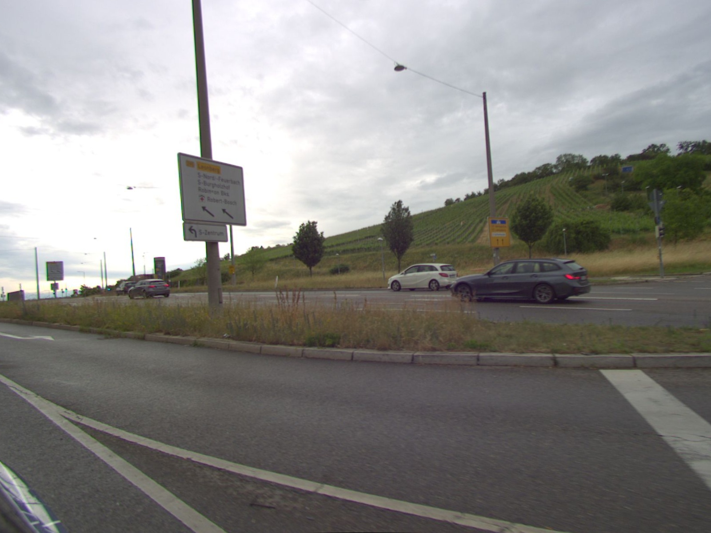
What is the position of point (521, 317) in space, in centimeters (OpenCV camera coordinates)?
(423, 127, 1121)

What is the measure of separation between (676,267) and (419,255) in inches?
1728

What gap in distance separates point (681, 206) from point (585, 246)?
1473cm

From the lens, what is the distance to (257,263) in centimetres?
5927

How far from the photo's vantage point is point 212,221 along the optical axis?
41.6ft

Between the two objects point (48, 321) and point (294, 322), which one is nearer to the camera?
point (294, 322)

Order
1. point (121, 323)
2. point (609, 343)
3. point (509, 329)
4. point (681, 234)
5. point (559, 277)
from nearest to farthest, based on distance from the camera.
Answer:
point (609, 343) < point (509, 329) < point (121, 323) < point (559, 277) < point (681, 234)

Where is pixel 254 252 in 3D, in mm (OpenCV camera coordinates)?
(-13373, -1906, 59432)

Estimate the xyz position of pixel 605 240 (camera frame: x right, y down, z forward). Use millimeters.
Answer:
(31056, -3088, 54178)

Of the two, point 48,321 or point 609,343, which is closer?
point 609,343

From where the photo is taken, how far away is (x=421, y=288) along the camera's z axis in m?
24.9

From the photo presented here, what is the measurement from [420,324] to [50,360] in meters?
7.13

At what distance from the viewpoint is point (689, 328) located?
7427 mm

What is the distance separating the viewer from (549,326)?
28.6 feet

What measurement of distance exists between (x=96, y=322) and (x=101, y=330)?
1.13m

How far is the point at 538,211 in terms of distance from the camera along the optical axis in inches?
1272

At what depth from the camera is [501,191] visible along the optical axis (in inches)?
1038

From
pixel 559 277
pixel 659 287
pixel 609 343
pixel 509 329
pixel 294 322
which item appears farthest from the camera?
pixel 659 287

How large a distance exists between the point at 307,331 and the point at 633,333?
18.9 feet

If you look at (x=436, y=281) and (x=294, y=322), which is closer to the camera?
(x=294, y=322)

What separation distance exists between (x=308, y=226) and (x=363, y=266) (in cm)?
2600

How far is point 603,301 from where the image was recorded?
13.8m

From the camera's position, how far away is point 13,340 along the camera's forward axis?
13178 mm
